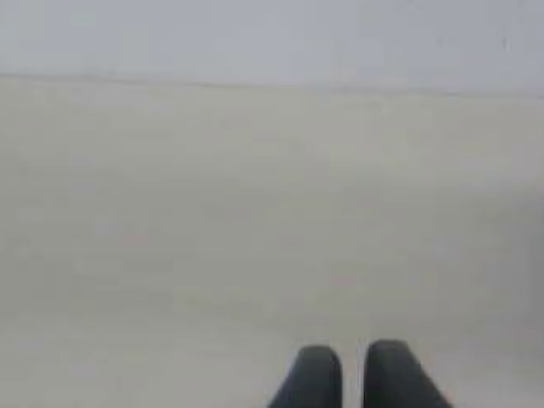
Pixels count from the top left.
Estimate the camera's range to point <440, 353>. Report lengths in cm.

40.5 centimetres

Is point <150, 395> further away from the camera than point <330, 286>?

No

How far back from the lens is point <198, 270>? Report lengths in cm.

47.0 centimetres

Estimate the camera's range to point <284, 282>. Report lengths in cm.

45.9 centimetres

